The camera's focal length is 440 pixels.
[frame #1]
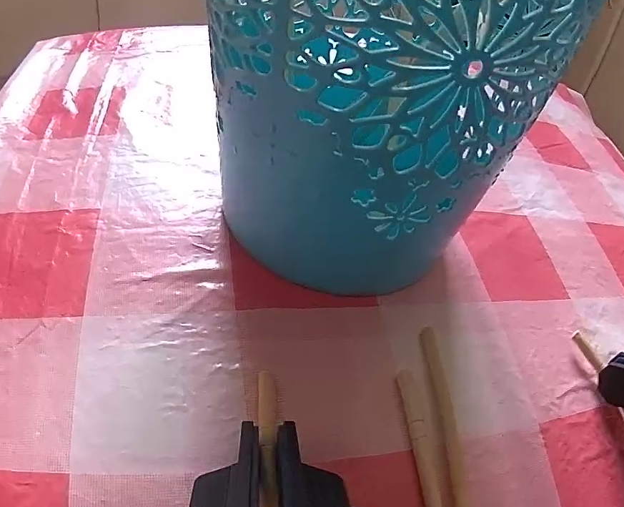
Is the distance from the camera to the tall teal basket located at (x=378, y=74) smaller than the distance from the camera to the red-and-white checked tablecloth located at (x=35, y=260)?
Yes.
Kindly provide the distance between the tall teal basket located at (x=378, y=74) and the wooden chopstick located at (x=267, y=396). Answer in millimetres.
99 millimeters.
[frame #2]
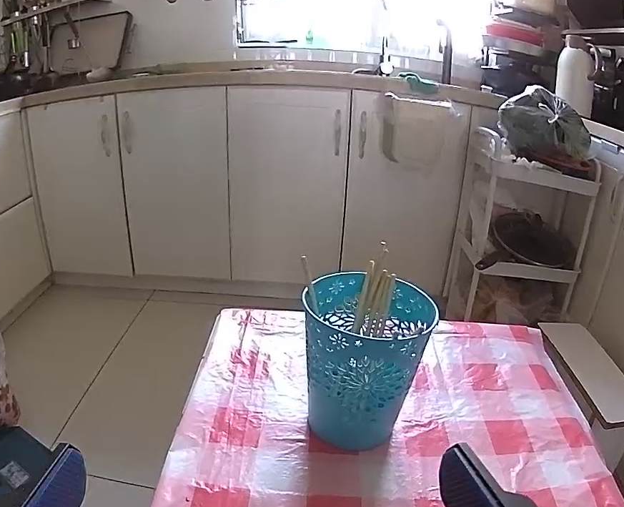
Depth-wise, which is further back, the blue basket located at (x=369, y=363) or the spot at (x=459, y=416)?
The spot at (x=459, y=416).
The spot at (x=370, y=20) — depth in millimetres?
1692 millimeters.
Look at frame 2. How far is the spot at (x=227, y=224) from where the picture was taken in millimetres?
1444 millimeters.
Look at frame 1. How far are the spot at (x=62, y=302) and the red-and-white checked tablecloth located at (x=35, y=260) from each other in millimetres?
26 millimeters.
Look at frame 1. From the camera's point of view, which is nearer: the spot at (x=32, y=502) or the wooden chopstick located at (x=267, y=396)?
The spot at (x=32, y=502).
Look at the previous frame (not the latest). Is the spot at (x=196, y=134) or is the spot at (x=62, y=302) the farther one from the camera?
The spot at (x=196, y=134).
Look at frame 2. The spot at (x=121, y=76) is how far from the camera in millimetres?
1608 millimeters.
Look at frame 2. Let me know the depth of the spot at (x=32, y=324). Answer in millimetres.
1322 millimeters.
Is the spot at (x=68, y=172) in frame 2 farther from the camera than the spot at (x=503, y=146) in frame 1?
Yes.
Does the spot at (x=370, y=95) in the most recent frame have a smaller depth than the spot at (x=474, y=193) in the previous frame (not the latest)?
No.
